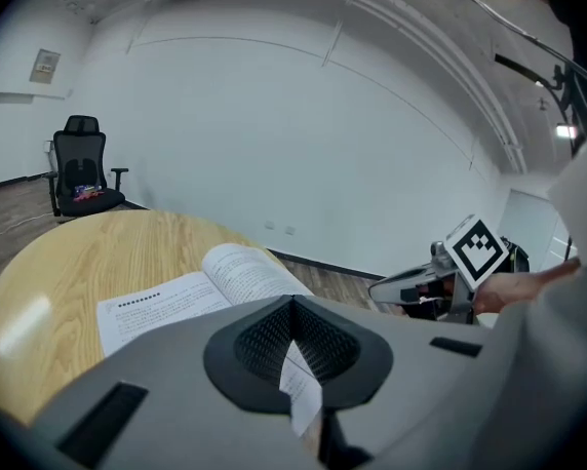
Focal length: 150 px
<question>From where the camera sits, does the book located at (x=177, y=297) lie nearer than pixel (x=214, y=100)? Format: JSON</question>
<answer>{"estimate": true}</answer>
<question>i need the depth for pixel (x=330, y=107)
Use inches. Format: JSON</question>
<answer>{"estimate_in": 45.8}</answer>
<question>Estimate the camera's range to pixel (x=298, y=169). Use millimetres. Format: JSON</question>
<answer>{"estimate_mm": 1389}</answer>
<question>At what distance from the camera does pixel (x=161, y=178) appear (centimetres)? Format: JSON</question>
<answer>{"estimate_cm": 129.9}</answer>
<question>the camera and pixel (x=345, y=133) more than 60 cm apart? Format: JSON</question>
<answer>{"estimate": true}</answer>
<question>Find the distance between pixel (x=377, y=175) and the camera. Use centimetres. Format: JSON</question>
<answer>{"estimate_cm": 145.4}</answer>
